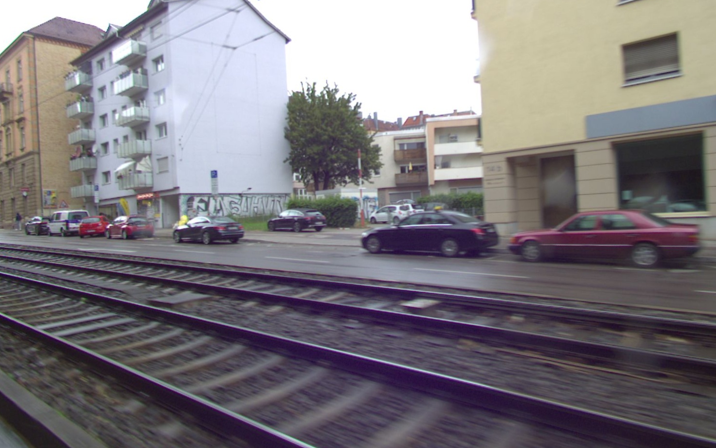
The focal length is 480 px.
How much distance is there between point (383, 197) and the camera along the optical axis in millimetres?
58216

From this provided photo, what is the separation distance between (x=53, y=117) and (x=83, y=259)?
4460 centimetres

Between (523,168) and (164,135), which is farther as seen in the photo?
(164,135)

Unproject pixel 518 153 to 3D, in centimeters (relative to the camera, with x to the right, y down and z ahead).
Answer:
(643, -273, 1940)

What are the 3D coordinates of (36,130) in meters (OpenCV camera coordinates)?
(-33.45, -9.49, 49.61)

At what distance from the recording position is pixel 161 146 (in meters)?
38.9

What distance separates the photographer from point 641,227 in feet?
39.3

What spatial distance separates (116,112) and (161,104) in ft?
31.2

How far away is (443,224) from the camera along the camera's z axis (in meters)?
15.6

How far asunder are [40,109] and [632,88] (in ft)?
179

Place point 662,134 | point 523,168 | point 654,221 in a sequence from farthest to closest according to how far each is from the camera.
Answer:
1. point 523,168
2. point 662,134
3. point 654,221

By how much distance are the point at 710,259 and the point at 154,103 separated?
128 feet

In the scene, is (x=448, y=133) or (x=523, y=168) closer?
(x=523, y=168)

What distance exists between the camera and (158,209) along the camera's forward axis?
132 feet

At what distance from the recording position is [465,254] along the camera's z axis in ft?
48.9

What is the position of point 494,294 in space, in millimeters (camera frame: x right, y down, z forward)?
(5516, 2732, 19661)

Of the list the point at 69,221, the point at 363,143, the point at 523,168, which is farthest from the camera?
the point at 363,143

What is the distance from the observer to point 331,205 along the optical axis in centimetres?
3378

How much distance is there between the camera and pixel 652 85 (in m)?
15.9

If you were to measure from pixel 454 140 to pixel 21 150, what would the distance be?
1864 inches

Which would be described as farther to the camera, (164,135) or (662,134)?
(164,135)

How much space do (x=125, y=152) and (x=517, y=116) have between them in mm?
33573

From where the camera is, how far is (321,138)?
4373 cm
